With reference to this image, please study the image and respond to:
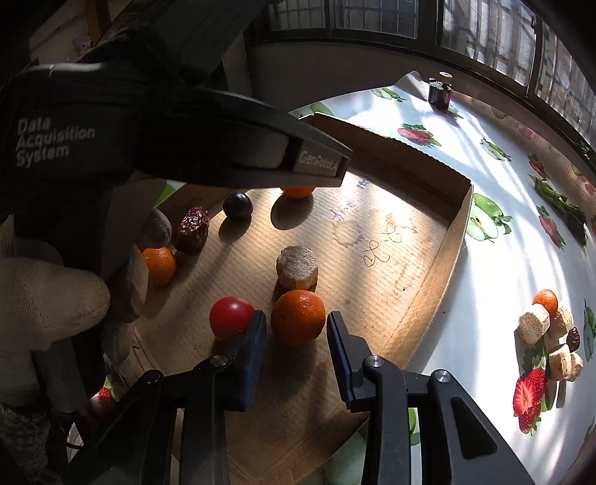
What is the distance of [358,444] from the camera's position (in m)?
0.099

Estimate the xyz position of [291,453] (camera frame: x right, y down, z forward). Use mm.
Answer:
(-2, 116, 98)

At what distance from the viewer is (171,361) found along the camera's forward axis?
0.133 metres

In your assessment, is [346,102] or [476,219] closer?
[476,219]

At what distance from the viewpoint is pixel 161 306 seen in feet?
0.511

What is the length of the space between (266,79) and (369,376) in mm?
2035

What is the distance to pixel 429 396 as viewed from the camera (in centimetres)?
5.8

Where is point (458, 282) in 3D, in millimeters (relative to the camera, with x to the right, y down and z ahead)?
(134, 20, 152)

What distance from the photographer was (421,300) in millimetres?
131

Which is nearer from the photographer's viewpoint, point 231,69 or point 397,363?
point 397,363

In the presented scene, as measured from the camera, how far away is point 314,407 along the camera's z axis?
114 mm

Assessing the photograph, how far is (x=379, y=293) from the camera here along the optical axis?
0.151m

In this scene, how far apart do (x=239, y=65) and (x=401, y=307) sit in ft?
6.225

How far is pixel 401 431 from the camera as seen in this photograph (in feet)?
0.140

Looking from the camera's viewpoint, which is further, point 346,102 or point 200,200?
point 346,102

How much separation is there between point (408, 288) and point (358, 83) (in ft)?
4.692

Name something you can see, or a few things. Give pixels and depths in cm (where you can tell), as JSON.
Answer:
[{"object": "box floor", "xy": [373, 261], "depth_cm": 16.4}, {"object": "strawberry", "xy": [529, 396]}, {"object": "red tomato", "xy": [230, 317], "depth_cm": 12.3}, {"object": "red date", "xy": [193, 228], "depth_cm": 16.7}, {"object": "dark plum", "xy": [237, 204], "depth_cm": 18.3}]

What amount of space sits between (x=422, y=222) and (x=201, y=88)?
201 mm
